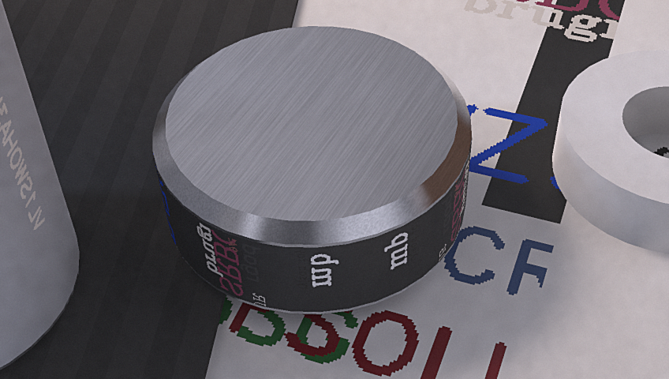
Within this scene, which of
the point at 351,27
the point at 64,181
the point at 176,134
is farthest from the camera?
the point at 351,27

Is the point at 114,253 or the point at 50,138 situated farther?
the point at 50,138

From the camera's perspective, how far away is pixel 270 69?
0.278 m

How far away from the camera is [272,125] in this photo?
0.261m

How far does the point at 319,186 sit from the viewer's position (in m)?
0.245

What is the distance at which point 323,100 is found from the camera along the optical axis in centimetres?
26.8

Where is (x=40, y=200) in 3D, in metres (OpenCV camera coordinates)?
(-0.070, 0.003, 0.238)

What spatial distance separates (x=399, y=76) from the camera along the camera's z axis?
0.274 metres

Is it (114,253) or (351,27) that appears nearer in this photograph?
(114,253)

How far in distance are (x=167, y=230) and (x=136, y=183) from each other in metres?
0.022

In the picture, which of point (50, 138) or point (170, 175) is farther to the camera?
point (50, 138)

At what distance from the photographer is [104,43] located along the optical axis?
0.345 metres

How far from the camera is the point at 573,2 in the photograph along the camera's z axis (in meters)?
0.359

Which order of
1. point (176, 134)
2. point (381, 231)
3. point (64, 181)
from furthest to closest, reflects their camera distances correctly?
point (64, 181)
point (176, 134)
point (381, 231)

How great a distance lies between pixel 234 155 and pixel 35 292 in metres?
0.059

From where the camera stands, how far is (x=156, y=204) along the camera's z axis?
0.291 metres

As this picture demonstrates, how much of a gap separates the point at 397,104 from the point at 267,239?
5.5 centimetres

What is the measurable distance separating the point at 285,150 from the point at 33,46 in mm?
135

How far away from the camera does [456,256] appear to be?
0.910 feet

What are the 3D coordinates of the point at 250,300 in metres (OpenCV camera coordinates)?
(-0.022, 0.029, 0.258)

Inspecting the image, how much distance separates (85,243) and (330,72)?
0.276 ft

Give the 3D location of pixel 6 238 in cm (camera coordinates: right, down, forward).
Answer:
(-7.5, 1.1, 22.8)
